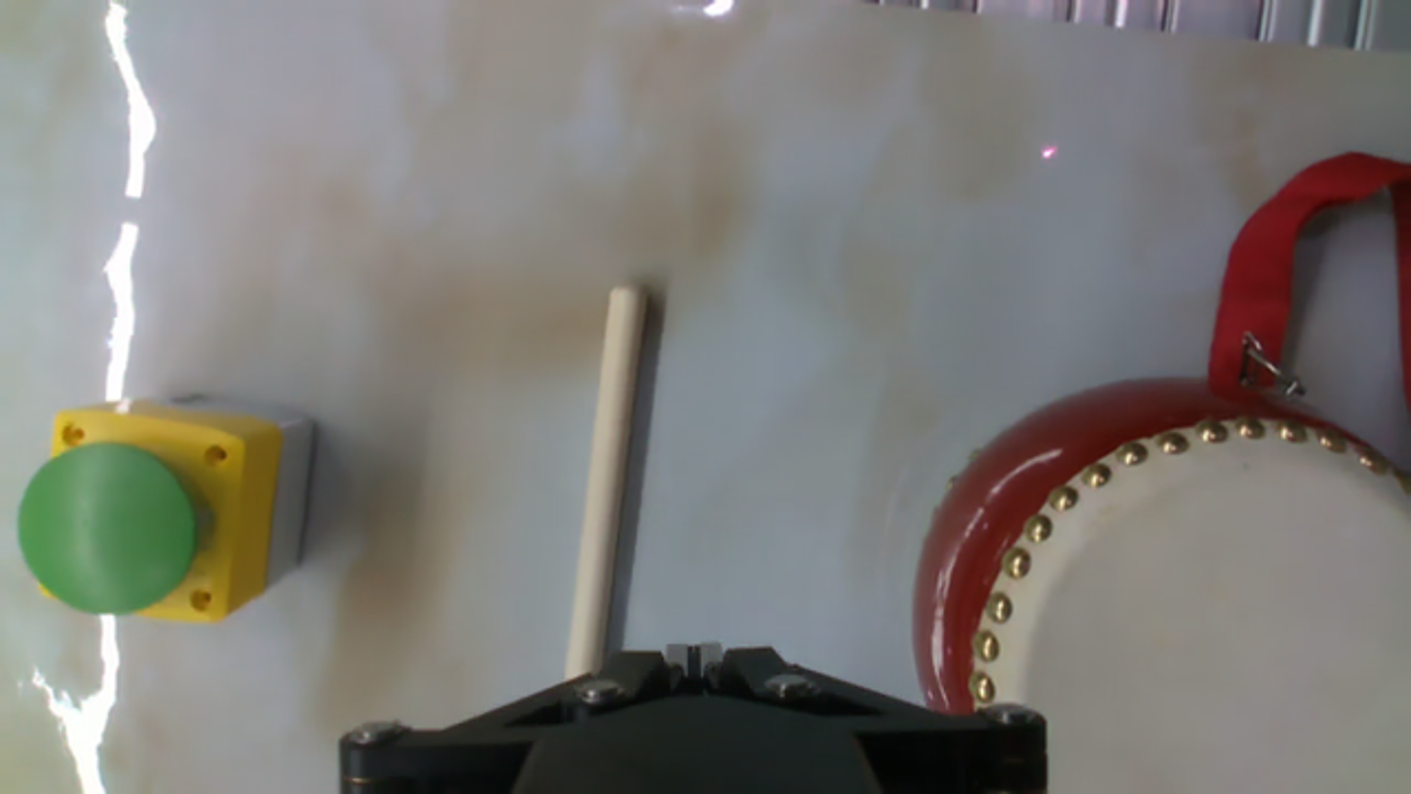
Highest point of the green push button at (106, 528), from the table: 8.9 centimeters
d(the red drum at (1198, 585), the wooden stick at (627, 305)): 23.4 centimeters
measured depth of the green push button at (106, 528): 34.6 centimeters
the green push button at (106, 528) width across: 6.1 centimeters
